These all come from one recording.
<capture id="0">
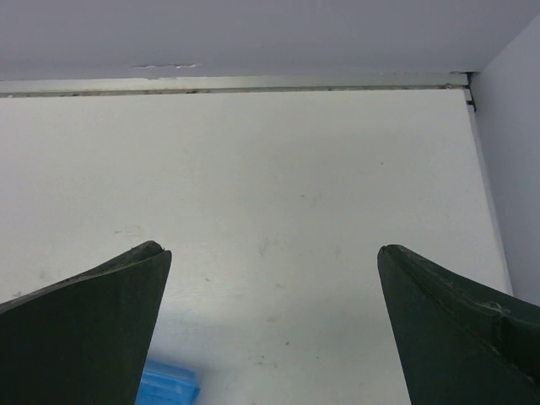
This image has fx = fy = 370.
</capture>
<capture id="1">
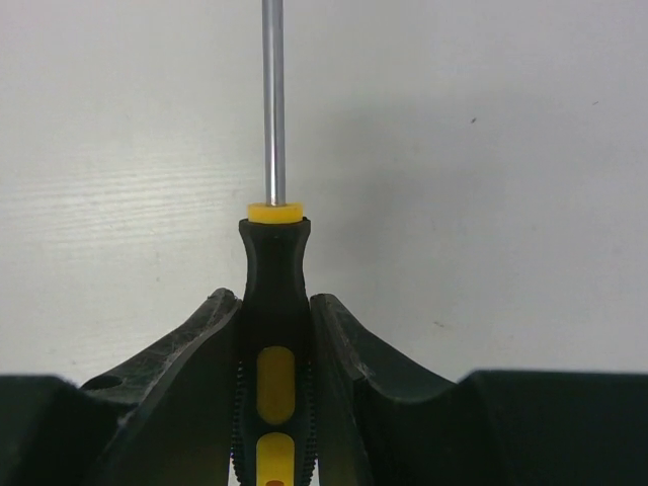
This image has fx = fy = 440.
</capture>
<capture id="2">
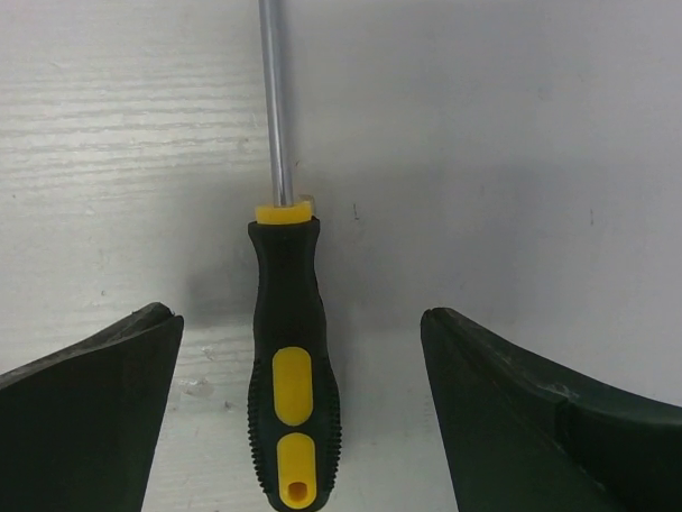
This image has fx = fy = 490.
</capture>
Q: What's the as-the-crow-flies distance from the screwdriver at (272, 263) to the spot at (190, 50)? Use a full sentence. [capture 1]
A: The distance from the screwdriver at (272, 263) to the spot at (190, 50) is 165 mm.
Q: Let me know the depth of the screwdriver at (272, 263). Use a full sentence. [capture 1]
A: Seen from the camera, the screwdriver at (272, 263) lies at a depth of 126 mm.
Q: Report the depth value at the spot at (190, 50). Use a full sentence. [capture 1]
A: The camera's distance to the spot at (190, 50) comes out to 233 mm.
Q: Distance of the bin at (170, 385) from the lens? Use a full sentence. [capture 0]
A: The distance from the camera to the bin at (170, 385) is 351 mm.
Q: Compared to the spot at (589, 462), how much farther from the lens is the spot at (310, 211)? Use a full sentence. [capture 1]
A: From the camera, the spot at (310, 211) is more distant than the spot at (589, 462) by 224 mm.
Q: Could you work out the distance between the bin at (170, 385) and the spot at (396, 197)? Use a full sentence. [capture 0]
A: Going straight from the bin at (170, 385) to the spot at (396, 197) covers 376 mm.
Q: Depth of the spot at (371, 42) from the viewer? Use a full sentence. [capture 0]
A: The photo places the spot at (371, 42) at a depth of 510 mm.
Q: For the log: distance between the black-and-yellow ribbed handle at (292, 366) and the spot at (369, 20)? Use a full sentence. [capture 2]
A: The distance separating the black-and-yellow ribbed handle at (292, 366) and the spot at (369, 20) is roughly 103 mm.
